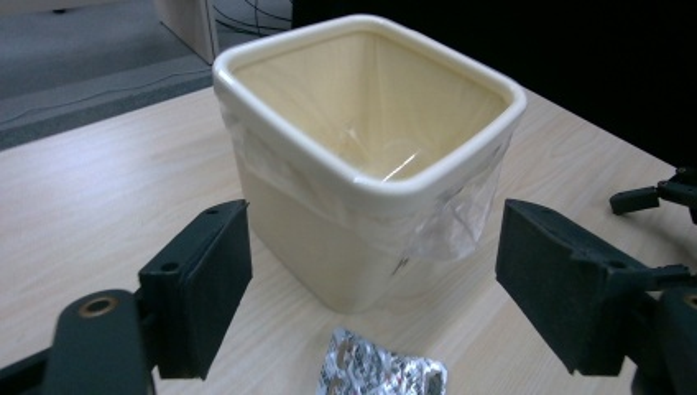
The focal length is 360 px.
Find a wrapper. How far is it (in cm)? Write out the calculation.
Position in the image: (382, 374)
Edge pixels: (324, 361), (438, 361)
Size in pixels = 438 - 324 = 114 px
True size ≈ 7.8 cm
Depth = focal length · true size / size in pixels = 360 · 7.8 / 114 = 24.6 cm
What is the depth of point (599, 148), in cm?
46.5
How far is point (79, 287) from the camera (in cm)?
26.2
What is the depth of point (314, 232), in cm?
21.8
